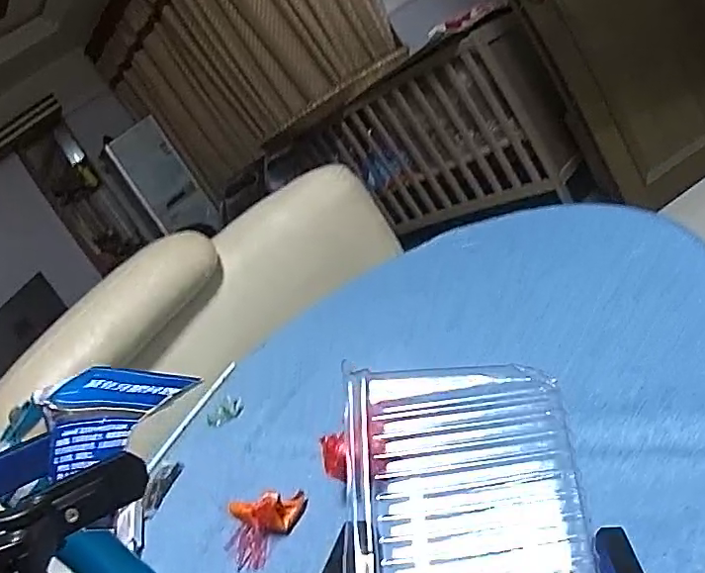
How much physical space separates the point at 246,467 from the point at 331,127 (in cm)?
232.3

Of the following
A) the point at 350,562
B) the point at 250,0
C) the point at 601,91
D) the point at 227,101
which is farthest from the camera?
the point at 227,101

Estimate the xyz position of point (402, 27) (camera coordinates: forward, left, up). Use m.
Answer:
(2.978, -0.208, 1.358)

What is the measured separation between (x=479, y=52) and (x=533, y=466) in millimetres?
2180

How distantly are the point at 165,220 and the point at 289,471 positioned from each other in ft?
13.267

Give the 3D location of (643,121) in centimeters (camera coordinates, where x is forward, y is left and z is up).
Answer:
(190.8, -98.3, 61.1)

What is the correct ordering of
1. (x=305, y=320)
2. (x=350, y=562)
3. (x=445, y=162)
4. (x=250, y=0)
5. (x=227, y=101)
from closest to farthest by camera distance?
(x=350, y=562), (x=305, y=320), (x=445, y=162), (x=250, y=0), (x=227, y=101)

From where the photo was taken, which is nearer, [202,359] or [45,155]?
[202,359]

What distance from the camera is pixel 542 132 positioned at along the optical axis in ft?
7.170

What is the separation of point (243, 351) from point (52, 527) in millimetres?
934

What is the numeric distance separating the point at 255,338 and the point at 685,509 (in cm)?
91.7

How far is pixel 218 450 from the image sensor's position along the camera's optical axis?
0.759 metres

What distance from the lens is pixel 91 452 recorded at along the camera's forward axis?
24.4 centimetres

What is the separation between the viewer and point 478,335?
0.594 metres

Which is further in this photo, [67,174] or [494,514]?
[67,174]

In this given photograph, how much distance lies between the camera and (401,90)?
94.49 inches

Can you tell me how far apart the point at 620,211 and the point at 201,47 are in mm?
3675

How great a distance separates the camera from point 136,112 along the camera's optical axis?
4.566m

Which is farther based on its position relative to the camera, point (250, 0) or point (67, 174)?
point (67, 174)

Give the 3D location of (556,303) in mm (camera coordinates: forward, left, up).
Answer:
(555, -192, -14)

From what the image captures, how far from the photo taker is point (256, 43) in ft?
11.371

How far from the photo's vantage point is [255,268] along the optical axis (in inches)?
44.75

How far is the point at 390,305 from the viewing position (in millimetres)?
823
